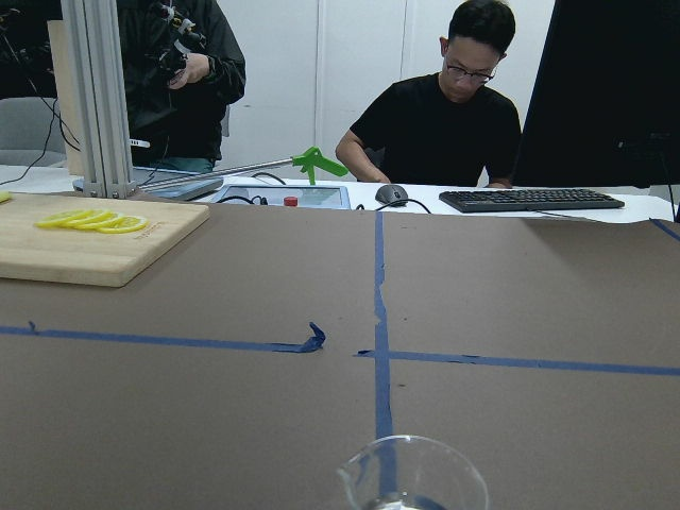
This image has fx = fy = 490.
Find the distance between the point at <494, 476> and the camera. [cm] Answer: 25.7
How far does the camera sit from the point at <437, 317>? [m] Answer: 0.424
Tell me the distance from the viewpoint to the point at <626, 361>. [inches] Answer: 14.5
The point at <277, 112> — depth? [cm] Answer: 256.6
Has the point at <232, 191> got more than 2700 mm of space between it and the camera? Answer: no
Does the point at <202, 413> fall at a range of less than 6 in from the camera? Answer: no
